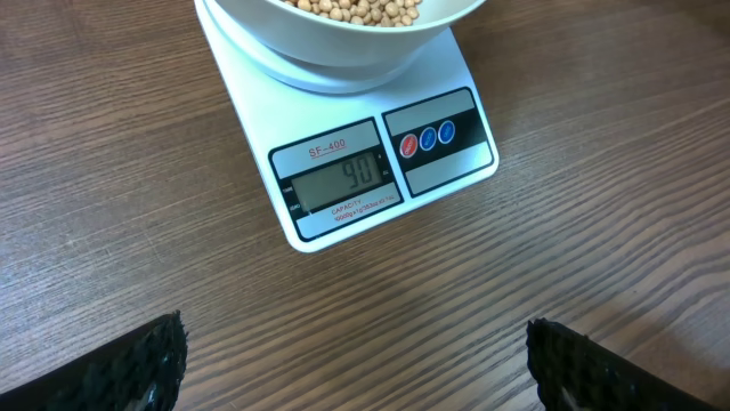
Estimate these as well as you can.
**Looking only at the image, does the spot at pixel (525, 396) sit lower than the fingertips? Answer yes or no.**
yes

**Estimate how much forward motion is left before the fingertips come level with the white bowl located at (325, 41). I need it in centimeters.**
about 9.5 centimeters

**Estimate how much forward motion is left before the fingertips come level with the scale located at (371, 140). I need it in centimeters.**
about 14.8 centimeters

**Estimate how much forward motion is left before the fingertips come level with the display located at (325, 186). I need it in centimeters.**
about 12.7 centimeters

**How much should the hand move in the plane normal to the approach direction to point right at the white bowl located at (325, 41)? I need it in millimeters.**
16 millimeters left, 66 millimeters up

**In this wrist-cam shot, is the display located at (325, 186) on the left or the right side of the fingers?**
left

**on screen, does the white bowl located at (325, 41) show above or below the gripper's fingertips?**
above

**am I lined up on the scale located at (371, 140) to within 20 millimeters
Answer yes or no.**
yes

